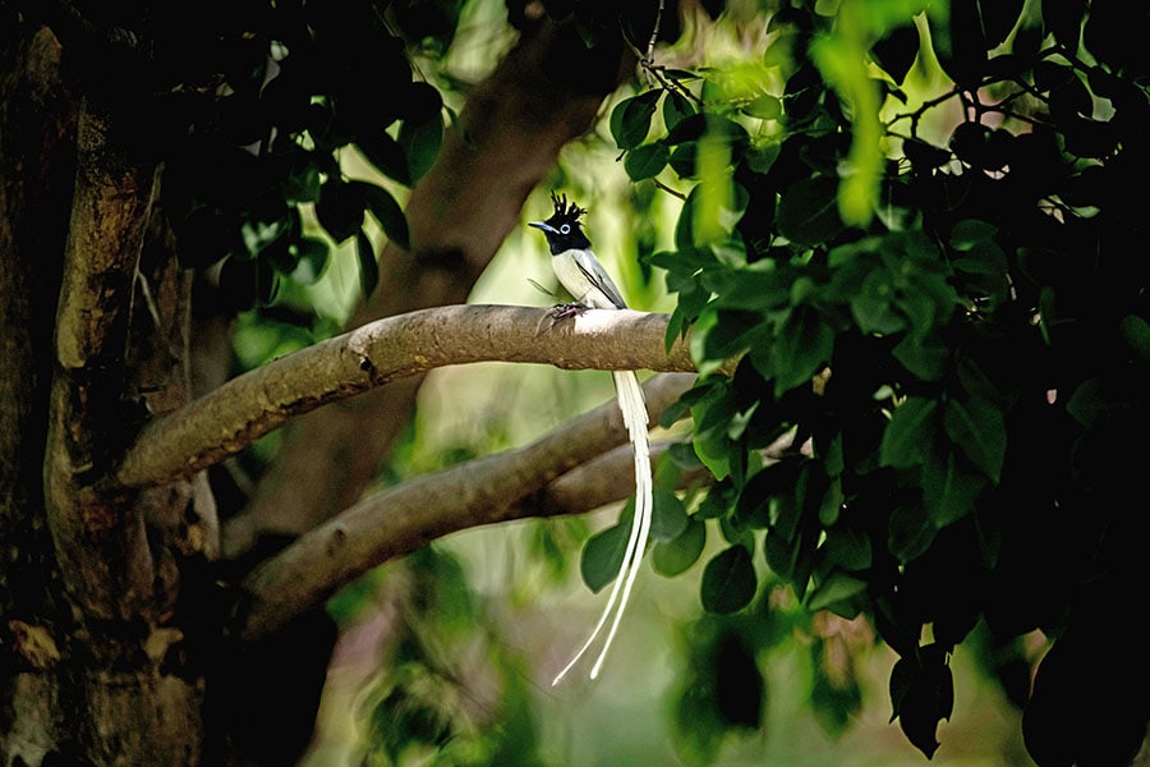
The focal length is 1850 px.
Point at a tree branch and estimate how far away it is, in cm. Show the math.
Pixel: (381, 367)
Opposite edges: (120, 464), (662, 316)
Apparent size = √((662 - 120)² + (464 - 316)²) = 562 px
True size ≈ 48.3 cm
Depth = focal length × true size / apparent size = 1850 × 48.3 / 562 = 159.0 cm
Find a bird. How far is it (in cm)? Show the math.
Pixel: (628, 395)
Opposite edges: (566, 196), (597, 675)
Apparent size = √((597 - 566)² + (675 - 196)²) = 480 px
True size ≈ 46.1 cm
Depth = focal length × true size / apparent size = 1850 × 46.1 / 480 = 177.7 cm
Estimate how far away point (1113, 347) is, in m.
1.223
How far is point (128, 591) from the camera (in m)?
1.784
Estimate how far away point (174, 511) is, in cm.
187.3
